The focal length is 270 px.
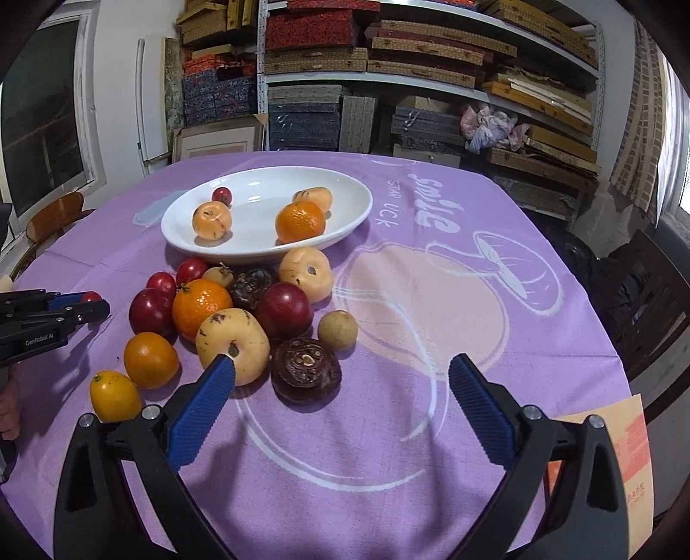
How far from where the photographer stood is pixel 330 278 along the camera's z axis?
0.684 ft

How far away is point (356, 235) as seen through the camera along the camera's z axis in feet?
0.979

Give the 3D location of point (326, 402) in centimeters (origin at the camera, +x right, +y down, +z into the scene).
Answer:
(-0.9, 7.1, 14.8)

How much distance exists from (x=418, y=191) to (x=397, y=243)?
0.194 meters

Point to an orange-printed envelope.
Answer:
(637, 459)

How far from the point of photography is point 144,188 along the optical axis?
0.484 meters

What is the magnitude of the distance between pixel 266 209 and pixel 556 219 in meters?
1.549

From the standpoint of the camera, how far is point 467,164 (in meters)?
1.154

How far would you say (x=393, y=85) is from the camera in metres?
1.082

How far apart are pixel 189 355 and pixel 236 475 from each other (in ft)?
0.308

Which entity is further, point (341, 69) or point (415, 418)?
point (341, 69)

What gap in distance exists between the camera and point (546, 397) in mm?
141

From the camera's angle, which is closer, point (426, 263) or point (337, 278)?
point (337, 278)

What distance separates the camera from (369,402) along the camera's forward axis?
0.488 feet

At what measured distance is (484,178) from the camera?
57.7cm

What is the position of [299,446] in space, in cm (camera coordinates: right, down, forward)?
(-2.3, 9.0, 12.5)

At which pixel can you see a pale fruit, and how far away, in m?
[233, 344], 0.137 m

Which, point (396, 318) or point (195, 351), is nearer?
point (195, 351)

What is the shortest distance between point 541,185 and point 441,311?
1.401m

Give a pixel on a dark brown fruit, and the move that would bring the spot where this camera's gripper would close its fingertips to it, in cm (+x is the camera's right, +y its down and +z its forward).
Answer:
(306, 369), offset (-2.0, 1.1, 1.3)
